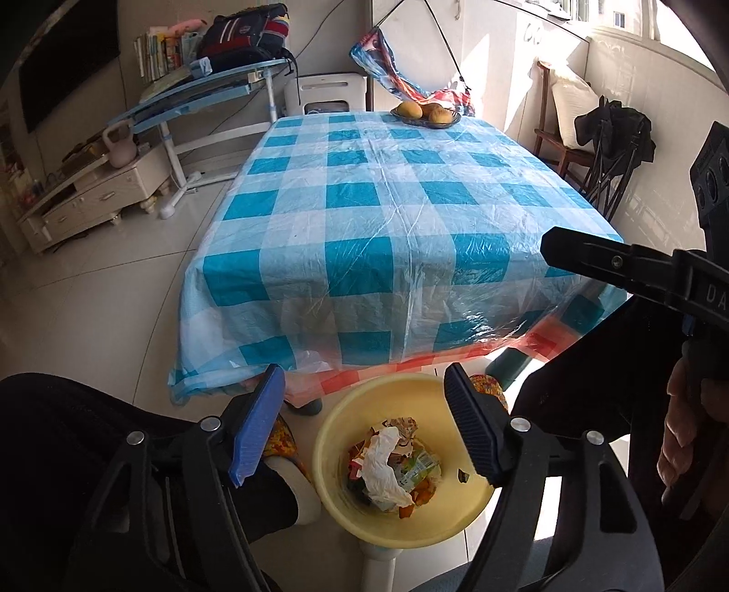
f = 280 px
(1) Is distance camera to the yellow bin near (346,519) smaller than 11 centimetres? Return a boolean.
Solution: False
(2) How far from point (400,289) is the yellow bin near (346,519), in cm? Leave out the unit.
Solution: 24.5
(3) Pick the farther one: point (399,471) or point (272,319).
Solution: point (399,471)
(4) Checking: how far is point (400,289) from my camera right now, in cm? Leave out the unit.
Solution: 24.5
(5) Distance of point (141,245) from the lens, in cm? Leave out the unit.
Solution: 98.3
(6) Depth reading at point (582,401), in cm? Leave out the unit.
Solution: 26.3
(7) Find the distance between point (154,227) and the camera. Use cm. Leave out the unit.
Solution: 106.5
